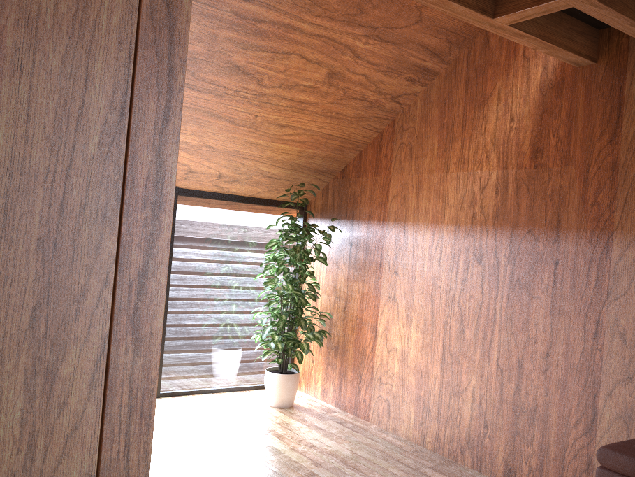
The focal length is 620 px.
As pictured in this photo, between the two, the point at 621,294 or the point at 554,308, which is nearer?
the point at 621,294

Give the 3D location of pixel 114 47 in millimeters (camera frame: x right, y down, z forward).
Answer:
(-438, -411, 1336)

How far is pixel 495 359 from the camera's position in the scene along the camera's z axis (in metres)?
3.55

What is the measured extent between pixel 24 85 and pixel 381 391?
3.54 m

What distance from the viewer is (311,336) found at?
4.46 meters

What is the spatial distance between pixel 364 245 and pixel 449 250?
0.85 meters

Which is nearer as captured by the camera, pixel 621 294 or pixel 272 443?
pixel 621 294

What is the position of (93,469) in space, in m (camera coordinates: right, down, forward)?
(-0.49, 0.50, 1.36)

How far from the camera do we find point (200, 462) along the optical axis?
3388 millimetres

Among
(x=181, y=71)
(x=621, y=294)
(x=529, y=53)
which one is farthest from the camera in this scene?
(x=529, y=53)

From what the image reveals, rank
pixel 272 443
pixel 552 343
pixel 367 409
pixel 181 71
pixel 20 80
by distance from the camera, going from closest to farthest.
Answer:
pixel 20 80, pixel 181 71, pixel 552 343, pixel 272 443, pixel 367 409

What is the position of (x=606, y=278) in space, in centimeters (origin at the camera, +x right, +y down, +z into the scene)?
(143, 19, 305)

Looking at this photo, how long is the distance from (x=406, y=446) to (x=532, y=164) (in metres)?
1.92

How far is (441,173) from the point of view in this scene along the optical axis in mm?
4008

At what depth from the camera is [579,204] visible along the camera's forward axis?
10.5 feet

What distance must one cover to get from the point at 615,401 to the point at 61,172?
2.74 meters

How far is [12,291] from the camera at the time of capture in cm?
125

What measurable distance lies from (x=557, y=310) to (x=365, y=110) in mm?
1862

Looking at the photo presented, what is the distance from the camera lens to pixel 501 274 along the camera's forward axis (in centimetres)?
356

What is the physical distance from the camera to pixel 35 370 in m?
1.28

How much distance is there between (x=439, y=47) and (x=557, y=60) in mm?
764

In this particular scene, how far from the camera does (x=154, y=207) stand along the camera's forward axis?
1404 mm

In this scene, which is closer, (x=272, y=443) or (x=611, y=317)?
(x=611, y=317)
